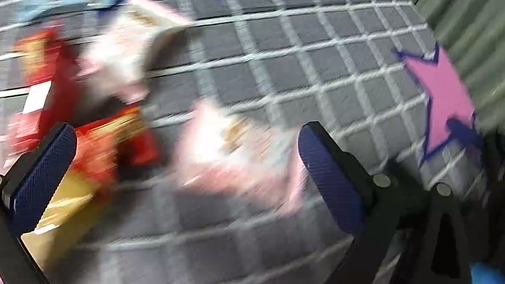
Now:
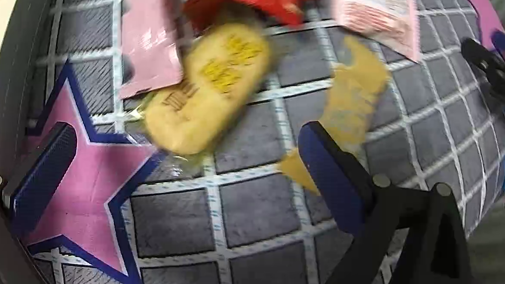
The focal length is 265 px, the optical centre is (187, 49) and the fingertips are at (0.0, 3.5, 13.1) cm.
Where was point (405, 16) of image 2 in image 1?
[276, 166]
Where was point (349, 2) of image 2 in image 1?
[198, 163]
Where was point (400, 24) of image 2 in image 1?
[265, 180]
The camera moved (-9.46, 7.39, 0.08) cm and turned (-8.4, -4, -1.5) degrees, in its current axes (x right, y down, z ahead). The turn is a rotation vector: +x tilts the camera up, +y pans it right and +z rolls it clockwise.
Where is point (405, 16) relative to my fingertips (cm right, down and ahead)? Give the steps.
Same point in image 1: (276, 166)
Lens distortion: too large to triangulate
Depth by eye ≈ 14.5 cm
Right of the camera ≈ 16.1 cm
Down from the camera ≈ -2.4 cm
Offset = (right, down, depth) - fingertips = (16.1, -2.4, 14.5) - (0.0, 3.5, 13.1) = (16.1, -5.9, 1.4) cm
Is that point where the fingertips would close? no
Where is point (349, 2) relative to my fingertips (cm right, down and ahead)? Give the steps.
Same point in image 1: (198, 163)
Lens distortion: too large to triangulate
Depth by eye ≈ 15.1 cm
Right of the camera ≈ 10.8 cm
Down from the camera ≈ -3.1 cm
Offset = (right, down, depth) - fingertips = (10.8, -3.1, 15.1) - (0.0, 3.5, 13.1) = (10.8, -6.6, 2.0) cm
Is that point where the fingertips would close? no
